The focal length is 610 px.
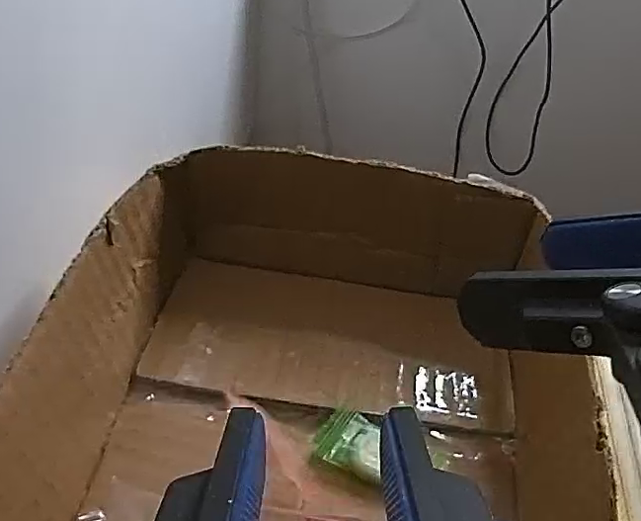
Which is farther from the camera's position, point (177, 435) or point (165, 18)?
point (165, 18)

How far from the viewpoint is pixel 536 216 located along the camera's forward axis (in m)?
0.25

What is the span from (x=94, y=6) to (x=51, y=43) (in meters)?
0.04

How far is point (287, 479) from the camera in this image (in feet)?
0.68

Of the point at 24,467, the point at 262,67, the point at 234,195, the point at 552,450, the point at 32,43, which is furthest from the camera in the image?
the point at 262,67

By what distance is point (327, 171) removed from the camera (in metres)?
0.26

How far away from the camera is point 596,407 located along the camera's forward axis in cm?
16.5

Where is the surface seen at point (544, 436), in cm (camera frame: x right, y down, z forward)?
(7.9, 6.2, 19.8)

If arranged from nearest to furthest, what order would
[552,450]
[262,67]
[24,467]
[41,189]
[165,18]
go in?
[24,467] < [552,450] < [41,189] < [165,18] < [262,67]

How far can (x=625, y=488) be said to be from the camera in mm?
212

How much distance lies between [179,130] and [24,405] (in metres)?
0.28

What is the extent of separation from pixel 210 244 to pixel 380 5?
0.39 meters

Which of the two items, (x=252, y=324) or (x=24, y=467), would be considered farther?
(x=252, y=324)

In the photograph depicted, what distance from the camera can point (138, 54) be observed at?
0.32 metres

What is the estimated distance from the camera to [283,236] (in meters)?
0.28

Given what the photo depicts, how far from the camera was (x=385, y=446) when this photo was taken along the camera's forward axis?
0.11 meters

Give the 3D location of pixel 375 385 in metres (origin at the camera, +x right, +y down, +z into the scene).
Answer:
(0.022, 0.050, 0.241)

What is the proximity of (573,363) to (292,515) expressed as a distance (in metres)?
0.11

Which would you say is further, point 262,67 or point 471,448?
point 262,67

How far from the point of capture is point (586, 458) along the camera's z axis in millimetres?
162

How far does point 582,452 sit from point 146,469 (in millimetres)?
148

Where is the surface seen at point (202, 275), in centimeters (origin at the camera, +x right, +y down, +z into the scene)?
(-5.5, 0.7, 28.4)
